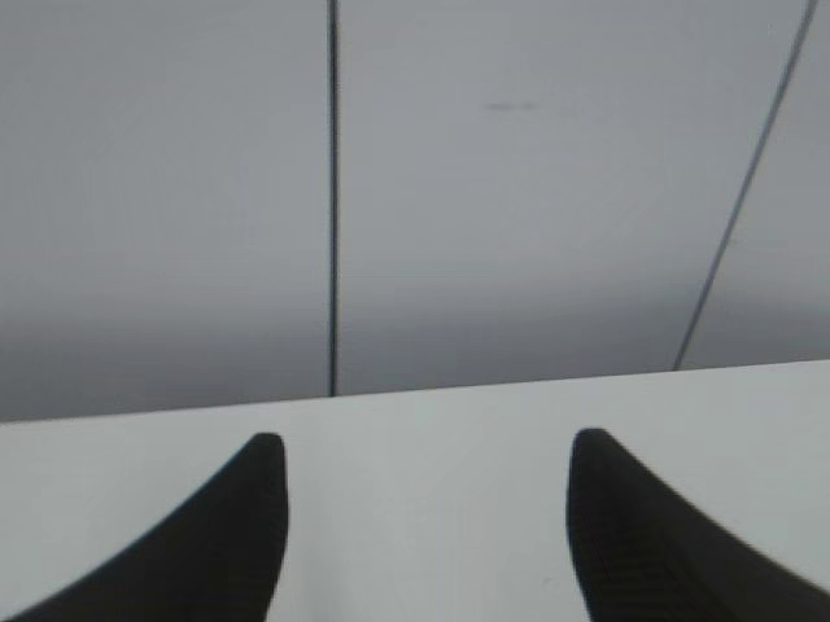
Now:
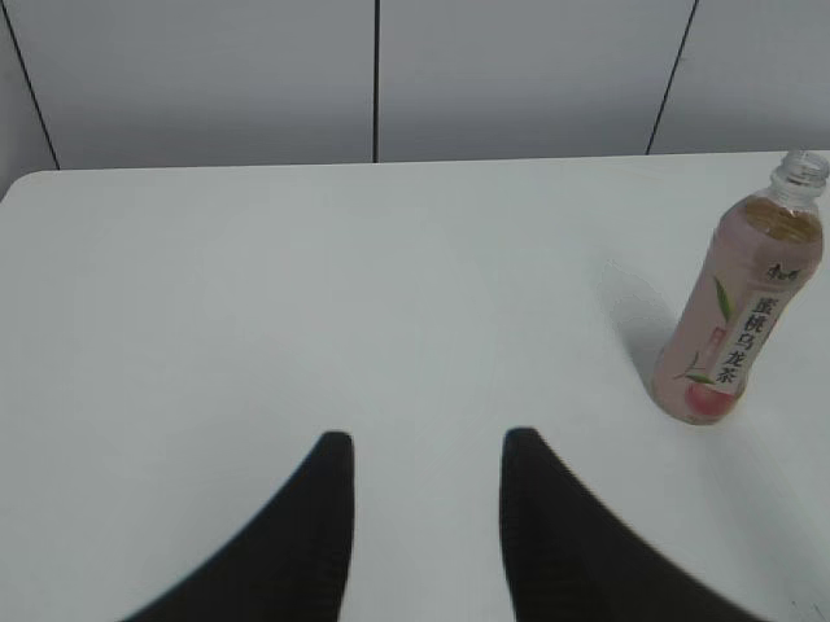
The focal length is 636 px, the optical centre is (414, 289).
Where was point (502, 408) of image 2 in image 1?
out of view
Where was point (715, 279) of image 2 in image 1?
out of view
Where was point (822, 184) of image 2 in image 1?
out of view
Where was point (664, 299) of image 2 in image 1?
out of view
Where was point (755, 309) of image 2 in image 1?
out of view
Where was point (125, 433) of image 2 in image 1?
out of view
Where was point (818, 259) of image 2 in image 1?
out of view
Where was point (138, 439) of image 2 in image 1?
out of view
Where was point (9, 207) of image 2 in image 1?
out of view
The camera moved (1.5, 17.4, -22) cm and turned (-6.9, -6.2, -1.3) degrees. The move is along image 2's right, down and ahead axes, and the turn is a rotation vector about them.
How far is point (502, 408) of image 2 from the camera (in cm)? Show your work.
In image 1: out of view, so can't triangulate
Depth: about 48.8 cm
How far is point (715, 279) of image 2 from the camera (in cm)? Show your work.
In image 1: out of view, so can't triangulate
Depth: about 42.2 cm
